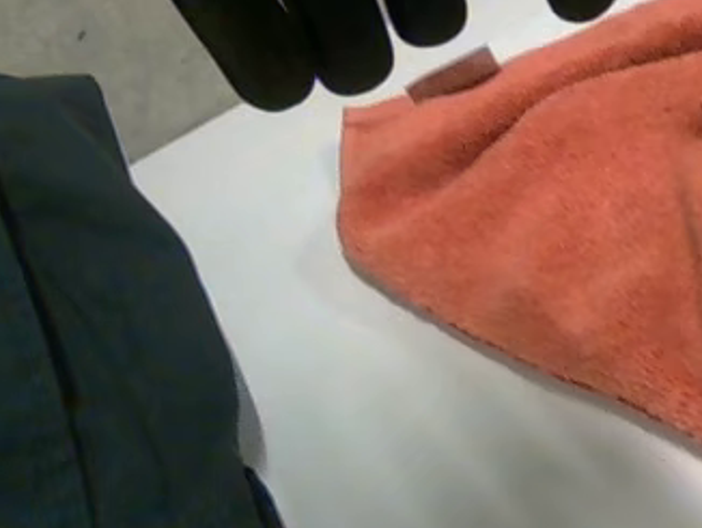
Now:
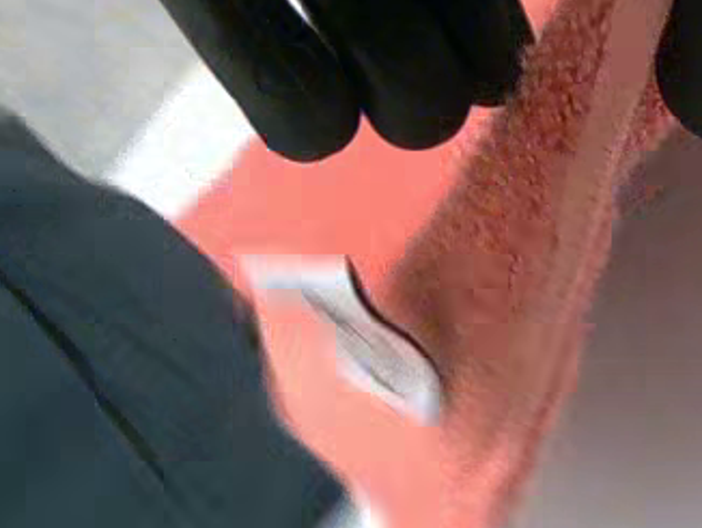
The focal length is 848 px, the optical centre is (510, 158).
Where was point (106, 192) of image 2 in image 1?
[164, 231]
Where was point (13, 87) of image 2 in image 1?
[114, 28]
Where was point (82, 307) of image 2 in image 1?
[102, 345]
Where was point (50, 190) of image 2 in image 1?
[116, 211]
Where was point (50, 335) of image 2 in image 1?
[64, 364]
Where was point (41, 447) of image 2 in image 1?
[15, 475]
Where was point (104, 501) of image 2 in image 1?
out of view
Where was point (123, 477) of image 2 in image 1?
out of view
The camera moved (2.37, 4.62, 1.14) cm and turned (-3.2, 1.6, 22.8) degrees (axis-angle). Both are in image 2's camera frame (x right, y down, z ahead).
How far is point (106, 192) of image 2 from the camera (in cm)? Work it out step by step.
Match in image 1: (164, 231)
Lens distortion: small
With the camera's turn undone = (164, 231) rotated by (3.2, -1.6, -22.8) degrees = (186, 319)
Shift in y = 319 - 192 = 127 px
Pixels from centre = 319 - 158 = 161 px
Depth = (focal length · move down - pixels from centre · move ahead) / shift = (848 · 4.62 - 161 · 1.14) / 127 = (3917.76 - 183.54) / 127 = 3734.22 / 127 = 29.4 cm
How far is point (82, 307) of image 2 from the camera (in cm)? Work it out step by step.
Match in image 1: (102, 345)
Lens distortion: small
With the camera's turn undone = (102, 345) rotated by (3.2, -1.6, -22.8) degrees = (175, 446)
Shift in y = 446 - 307 = 139 px
Pixels from centre = 446 - 158 = 288 px
Depth = (focal length · move down - pixels from centre · move ahead) / shift = (848 · 4.62 - 288 · 1.14) / 139 = (3917.76 - 328.32) / 139 = 3589.44 / 139 = 25.8 cm
